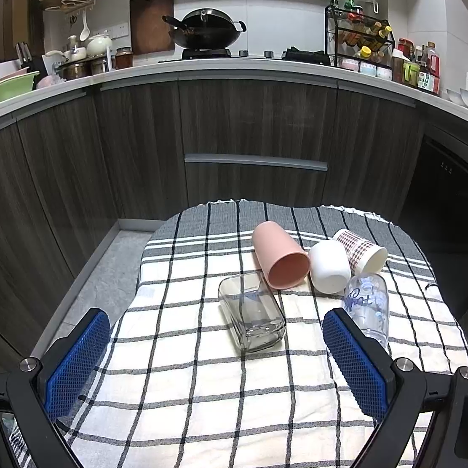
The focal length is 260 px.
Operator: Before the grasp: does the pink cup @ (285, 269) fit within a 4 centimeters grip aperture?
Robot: no
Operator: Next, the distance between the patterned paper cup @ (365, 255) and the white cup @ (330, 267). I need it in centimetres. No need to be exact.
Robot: Around 7 centimeters, point to point.
